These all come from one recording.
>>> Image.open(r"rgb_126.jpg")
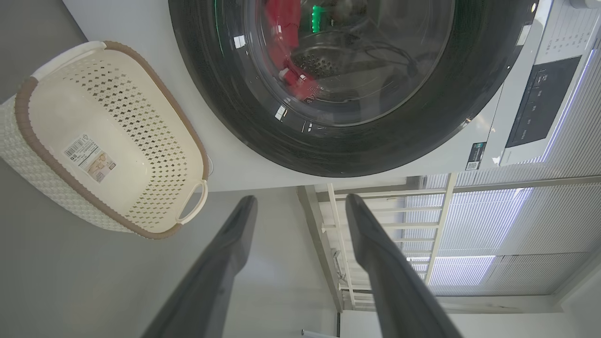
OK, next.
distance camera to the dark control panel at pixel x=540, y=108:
374 mm
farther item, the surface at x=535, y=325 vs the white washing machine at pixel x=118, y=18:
The surface at x=535, y=325
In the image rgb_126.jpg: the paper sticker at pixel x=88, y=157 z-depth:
409 mm
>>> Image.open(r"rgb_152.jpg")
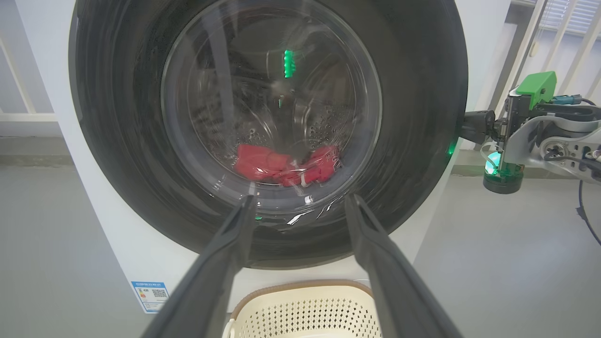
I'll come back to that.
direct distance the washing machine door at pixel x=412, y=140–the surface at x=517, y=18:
1515 mm
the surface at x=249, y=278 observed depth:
471 mm
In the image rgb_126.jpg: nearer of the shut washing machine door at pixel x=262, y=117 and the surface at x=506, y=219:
The shut washing machine door at pixel x=262, y=117
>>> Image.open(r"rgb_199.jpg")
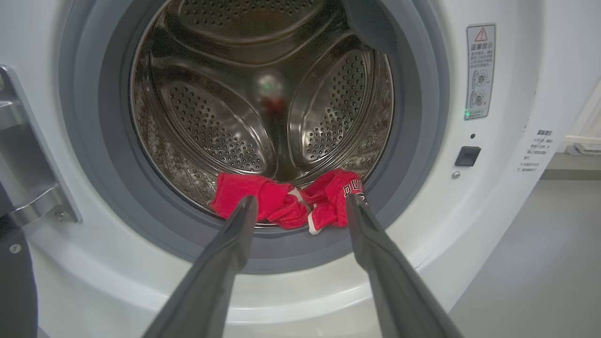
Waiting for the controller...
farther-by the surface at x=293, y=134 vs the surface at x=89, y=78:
404 mm
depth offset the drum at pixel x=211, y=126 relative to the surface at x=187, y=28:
110 mm
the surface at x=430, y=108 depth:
204 mm
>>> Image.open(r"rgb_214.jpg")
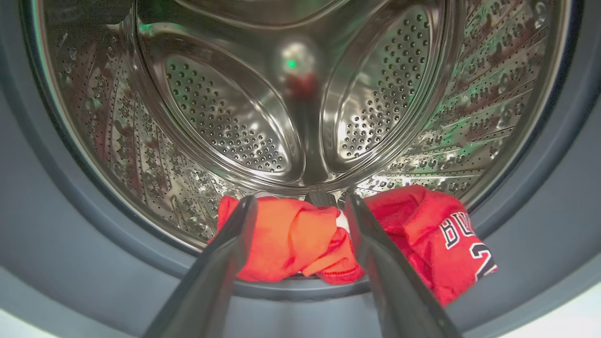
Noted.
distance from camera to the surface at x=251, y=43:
359 mm
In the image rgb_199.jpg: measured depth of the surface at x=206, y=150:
571 mm
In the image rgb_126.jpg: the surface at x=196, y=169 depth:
515 mm
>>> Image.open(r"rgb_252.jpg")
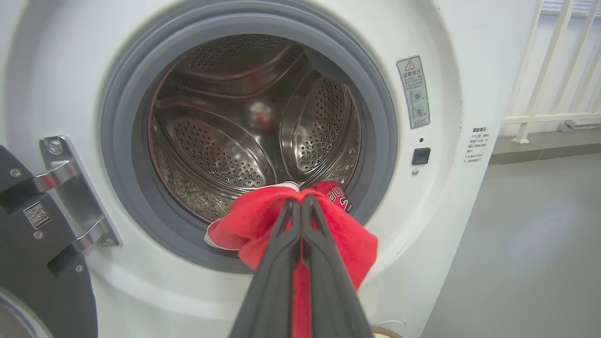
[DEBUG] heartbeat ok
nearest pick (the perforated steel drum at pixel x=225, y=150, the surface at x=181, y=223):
The surface at x=181, y=223
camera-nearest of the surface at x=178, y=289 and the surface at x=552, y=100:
The surface at x=178, y=289
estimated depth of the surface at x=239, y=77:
532 mm
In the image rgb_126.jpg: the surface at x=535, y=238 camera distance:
1926 mm
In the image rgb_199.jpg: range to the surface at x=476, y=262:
307 mm
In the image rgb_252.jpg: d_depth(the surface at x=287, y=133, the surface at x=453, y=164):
318 mm
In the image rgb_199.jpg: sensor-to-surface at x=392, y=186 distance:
255 mm
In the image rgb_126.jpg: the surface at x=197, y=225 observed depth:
684 mm
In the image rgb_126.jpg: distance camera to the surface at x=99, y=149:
431 mm
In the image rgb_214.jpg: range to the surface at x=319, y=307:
182 mm
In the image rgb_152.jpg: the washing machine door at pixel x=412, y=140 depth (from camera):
308 mm
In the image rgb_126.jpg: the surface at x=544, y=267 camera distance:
2164 mm
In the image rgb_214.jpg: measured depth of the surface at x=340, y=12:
328 mm
